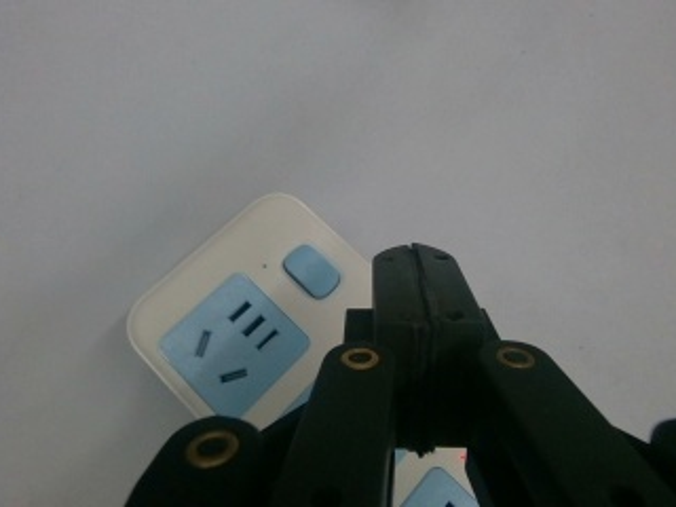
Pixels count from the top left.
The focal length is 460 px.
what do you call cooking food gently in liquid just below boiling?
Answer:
simmering
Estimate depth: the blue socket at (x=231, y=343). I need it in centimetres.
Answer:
14.2 centimetres
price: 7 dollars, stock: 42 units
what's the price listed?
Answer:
the price is 7 dollars.
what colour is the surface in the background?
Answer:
it's a pale grey or white.
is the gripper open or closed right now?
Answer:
it looks closed
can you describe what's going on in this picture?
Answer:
a dark robot gripper with brass-coloured rings at its joints is reaching over a plain, pale surface. beneath it is a white power strip with light blue socket panels and a blue switch, partly hidden by the gripper.
